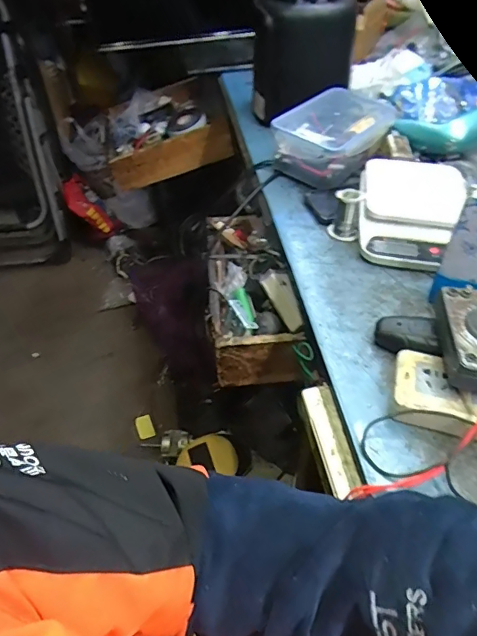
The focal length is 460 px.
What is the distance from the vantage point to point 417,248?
59.4cm

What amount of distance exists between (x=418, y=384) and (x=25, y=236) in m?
1.946

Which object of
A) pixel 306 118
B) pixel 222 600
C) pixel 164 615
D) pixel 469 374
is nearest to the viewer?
pixel 164 615

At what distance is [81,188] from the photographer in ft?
5.858

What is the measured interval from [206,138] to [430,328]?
2.893ft

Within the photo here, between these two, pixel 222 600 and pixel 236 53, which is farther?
pixel 236 53

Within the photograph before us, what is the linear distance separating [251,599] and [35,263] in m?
1.901

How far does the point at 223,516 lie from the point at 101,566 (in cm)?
10.8

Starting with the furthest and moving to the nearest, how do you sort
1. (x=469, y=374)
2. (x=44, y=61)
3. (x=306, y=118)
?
(x=44, y=61) > (x=306, y=118) > (x=469, y=374)

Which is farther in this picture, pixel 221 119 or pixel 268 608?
pixel 221 119

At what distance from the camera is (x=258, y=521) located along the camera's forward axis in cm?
29.3

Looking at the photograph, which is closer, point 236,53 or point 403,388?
point 403,388

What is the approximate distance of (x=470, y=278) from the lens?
1.658 ft

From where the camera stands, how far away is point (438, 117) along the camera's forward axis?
0.791 meters

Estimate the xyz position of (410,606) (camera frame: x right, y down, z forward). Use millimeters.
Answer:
(86, 145, 230)

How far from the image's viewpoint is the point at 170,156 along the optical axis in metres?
1.184

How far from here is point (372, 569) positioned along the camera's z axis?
244 millimetres

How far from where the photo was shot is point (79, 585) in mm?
199

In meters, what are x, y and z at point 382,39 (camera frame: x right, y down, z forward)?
(0.345, -0.668, 1.094)

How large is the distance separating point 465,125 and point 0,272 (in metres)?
1.731

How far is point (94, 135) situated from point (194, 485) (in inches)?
67.64

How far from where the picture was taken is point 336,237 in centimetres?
64.8

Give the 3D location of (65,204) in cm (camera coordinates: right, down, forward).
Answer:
(-67.7, -44.3, 178.9)
